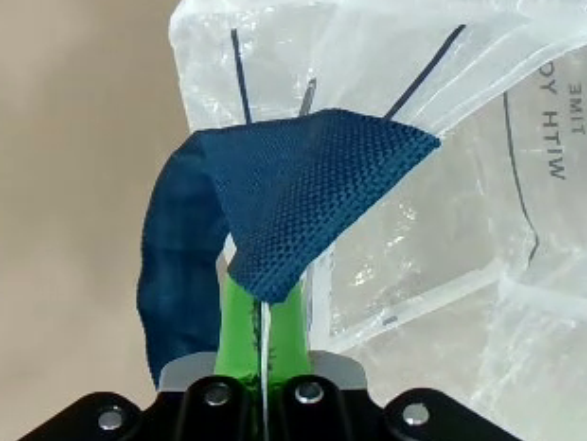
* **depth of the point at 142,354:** 0.398 m.
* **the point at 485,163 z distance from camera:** 0.404 m.
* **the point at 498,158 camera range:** 0.398 m.
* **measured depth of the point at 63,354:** 0.382 m.
